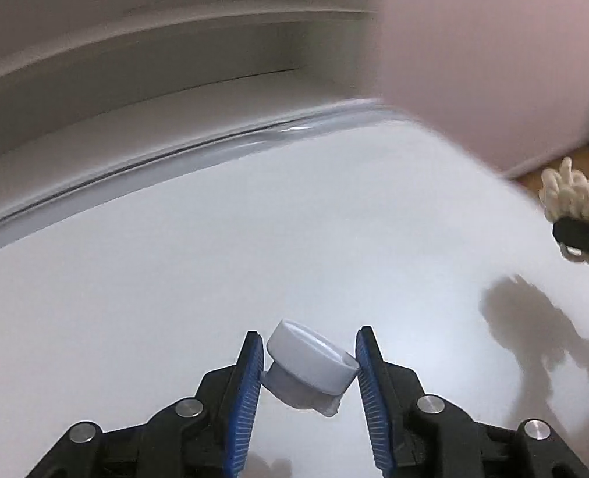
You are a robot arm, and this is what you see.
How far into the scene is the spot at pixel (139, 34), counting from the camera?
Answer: That's 26.5 centimeters.
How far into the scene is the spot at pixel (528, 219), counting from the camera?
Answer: That's 29.7 centimeters.
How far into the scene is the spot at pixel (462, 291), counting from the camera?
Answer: That's 23.2 centimeters.
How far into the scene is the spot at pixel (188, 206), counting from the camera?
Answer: That's 28.4 centimeters.
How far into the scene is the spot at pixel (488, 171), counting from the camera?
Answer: That's 35.1 centimeters.
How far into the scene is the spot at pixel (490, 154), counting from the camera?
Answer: That's 118.2 centimeters.
